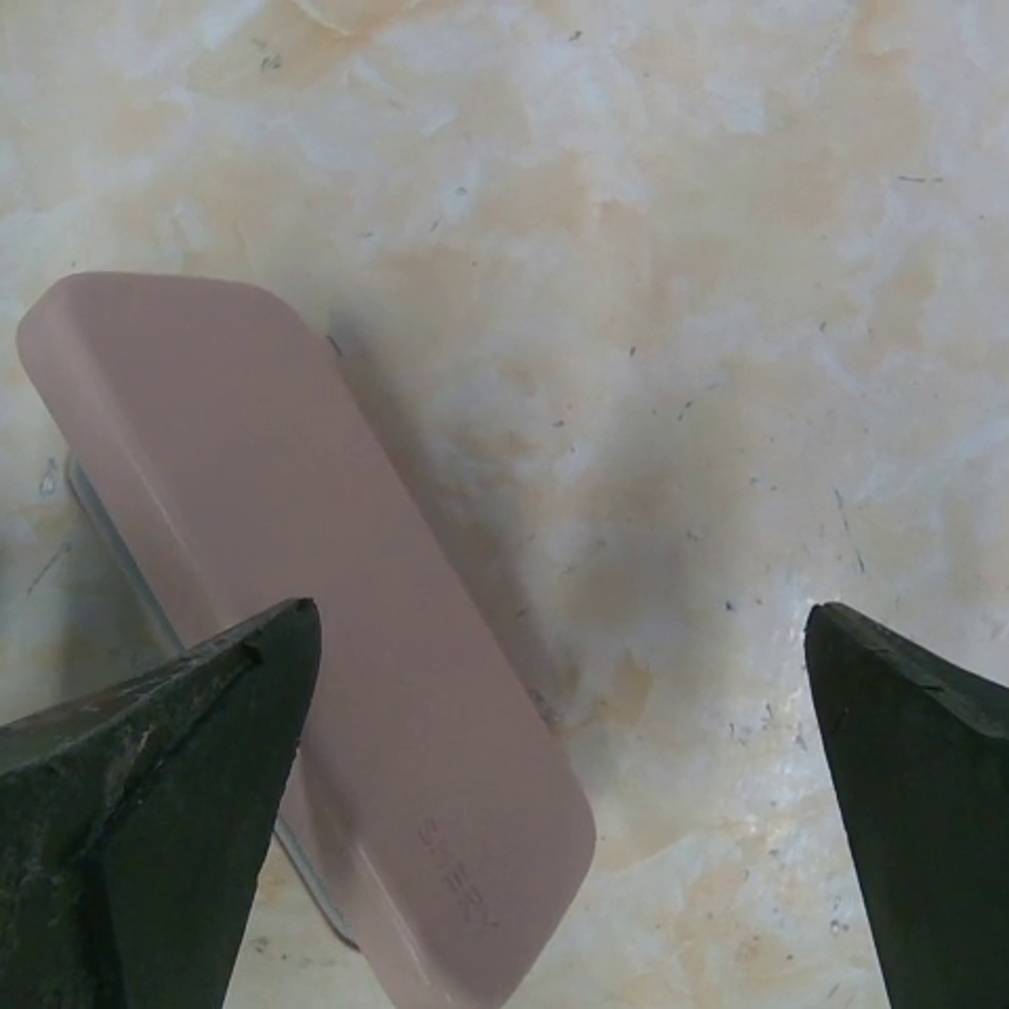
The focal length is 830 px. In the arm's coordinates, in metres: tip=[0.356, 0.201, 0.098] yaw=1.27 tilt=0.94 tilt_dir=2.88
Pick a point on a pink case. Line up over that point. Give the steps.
Pink case: at (436, 818)
Going straight down, the gripper lands at: (578, 603)
Error right in the picture ≈ -0.026 m
Error up in the picture ≈ -0.042 m
Picture right, in the arm's axes = (cos(yaw), sin(yaw)) = (cos(1.27), sin(1.27)) = (0.296, 0.955)
Picture up, in the arm's axes = (-sin(yaw), cos(yaw)) = (-0.955, 0.296)
Move = error right × picture right + error up × picture up = -0.026 × (0.296, 0.955) + (-0.042) × (-0.955, 0.296) = (0.032, -0.037) m
New position = tip + move = (0.356, 0.201) + (0.032, -0.037) = (0.388, 0.164) m
Distance to move = √(0.032² + (-0.037)²) = 0.049 m
Lined up to begin with (within 0.02 m)? 0.049 ≥ 0.02, so no
